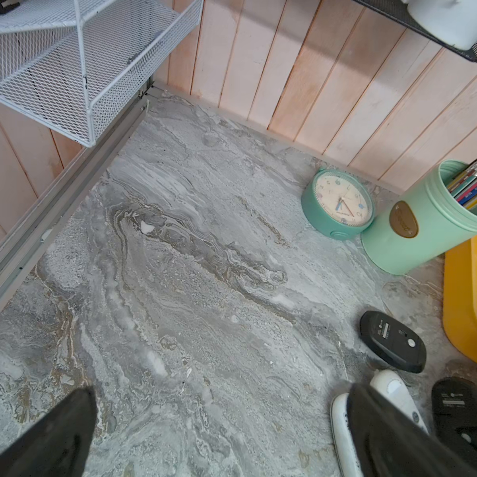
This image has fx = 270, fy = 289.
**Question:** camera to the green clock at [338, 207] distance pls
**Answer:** The camera is separated from the green clock at [338, 207] by 45.7 cm.

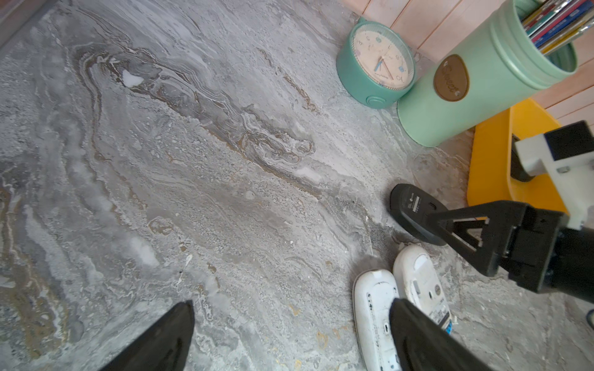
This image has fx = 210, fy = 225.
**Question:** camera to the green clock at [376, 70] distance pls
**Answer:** The camera is separated from the green clock at [376, 70] by 30.3 cm.

